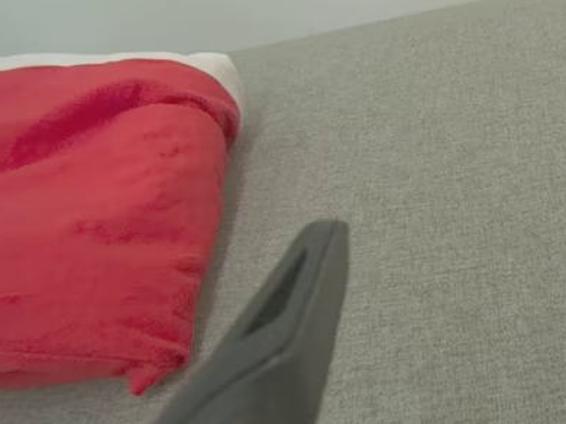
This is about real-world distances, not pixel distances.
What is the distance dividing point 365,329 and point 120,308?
75 mm

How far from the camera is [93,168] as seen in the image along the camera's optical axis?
294mm

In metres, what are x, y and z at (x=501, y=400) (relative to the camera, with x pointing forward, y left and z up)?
(0.197, -0.061, -0.055)

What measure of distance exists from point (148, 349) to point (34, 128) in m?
0.120

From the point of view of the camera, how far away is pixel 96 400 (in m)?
0.259

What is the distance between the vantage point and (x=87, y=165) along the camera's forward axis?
298 mm

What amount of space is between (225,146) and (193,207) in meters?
0.063

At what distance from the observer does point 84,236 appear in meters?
0.261

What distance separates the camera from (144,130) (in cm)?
30.7

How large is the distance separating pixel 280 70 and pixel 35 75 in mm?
127

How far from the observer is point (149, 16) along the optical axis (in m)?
0.660

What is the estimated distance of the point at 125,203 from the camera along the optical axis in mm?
272

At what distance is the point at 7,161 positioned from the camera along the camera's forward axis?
0.315m

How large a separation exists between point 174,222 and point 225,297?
3.2 cm

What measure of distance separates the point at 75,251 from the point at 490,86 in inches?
7.40

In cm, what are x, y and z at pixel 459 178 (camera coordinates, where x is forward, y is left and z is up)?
(27.7, -6.8, 1.4)

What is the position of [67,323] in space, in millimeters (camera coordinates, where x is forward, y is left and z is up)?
(238, 60, -33)

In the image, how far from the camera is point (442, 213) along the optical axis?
26.5 cm
